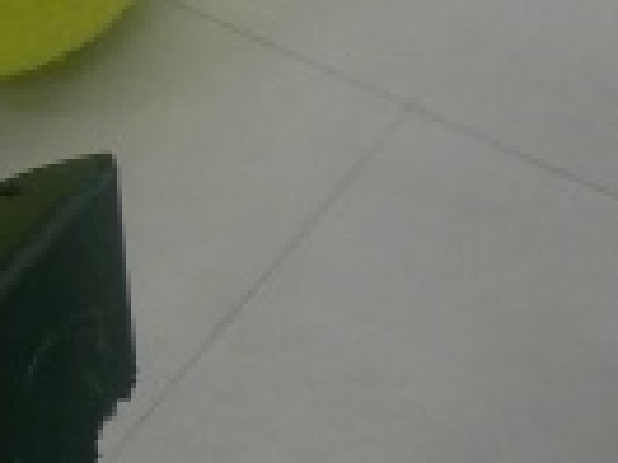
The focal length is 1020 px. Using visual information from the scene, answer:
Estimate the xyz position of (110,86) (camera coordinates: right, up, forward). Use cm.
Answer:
(-3.5, 2.7, 19.0)

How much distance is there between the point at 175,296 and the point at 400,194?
38 millimetres

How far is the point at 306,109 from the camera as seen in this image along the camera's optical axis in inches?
6.96

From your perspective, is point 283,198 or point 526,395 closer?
point 526,395

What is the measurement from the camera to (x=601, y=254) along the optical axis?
0.148m

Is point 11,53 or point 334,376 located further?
point 11,53

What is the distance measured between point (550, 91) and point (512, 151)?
0.014 m

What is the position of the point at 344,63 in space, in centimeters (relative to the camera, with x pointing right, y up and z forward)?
(0.7, 3.0, 18.1)

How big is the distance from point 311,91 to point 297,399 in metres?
0.058

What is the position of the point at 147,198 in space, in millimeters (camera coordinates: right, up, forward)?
(-26, 6, 173)

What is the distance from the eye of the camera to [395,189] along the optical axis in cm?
16.3

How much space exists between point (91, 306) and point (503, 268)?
3.00 inches

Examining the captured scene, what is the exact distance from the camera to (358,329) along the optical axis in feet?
0.492

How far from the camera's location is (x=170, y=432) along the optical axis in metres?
0.147

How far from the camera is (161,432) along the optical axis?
5.81 inches

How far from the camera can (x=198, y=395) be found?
150 millimetres

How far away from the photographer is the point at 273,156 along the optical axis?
6.78 inches

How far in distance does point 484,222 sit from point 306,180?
31 mm

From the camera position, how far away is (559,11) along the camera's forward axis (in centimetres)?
17.8
